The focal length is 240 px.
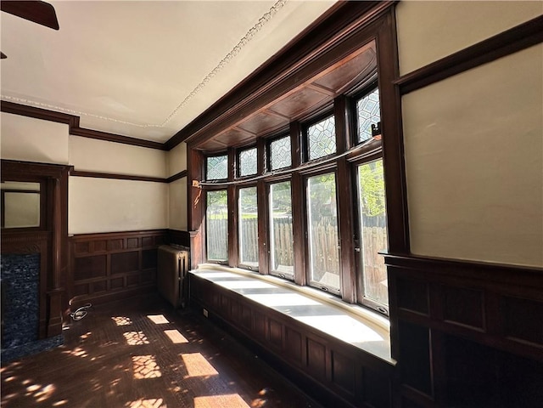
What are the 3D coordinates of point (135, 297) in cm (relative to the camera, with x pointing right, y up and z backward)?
(-247, -170, -431)

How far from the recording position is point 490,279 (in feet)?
3.60

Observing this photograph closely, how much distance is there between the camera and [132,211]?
4.43 m

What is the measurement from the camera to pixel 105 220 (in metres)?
4.13

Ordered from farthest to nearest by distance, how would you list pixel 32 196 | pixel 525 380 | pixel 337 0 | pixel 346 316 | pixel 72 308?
pixel 72 308, pixel 32 196, pixel 346 316, pixel 337 0, pixel 525 380

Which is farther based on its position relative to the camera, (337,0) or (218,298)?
(218,298)

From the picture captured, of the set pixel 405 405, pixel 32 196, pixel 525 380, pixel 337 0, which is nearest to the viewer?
pixel 525 380

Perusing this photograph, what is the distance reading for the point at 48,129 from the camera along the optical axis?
3.22m

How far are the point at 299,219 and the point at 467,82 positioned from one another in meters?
1.92

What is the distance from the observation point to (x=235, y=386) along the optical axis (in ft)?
6.96

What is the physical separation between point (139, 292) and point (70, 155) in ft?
8.57

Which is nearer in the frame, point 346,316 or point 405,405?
point 405,405

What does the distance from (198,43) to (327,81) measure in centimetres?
117

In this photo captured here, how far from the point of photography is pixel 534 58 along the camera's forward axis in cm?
101

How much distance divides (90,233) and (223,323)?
9.02ft

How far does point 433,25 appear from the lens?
130 centimetres

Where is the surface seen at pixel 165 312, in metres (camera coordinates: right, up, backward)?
(-1.70, -1.74, -3.82)

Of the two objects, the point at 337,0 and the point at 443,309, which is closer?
the point at 443,309

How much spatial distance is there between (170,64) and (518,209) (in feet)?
9.21

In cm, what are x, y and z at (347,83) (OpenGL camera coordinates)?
(69, 109, -217)

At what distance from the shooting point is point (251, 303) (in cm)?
261

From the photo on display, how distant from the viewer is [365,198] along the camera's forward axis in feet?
7.02

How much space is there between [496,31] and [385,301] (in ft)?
5.89
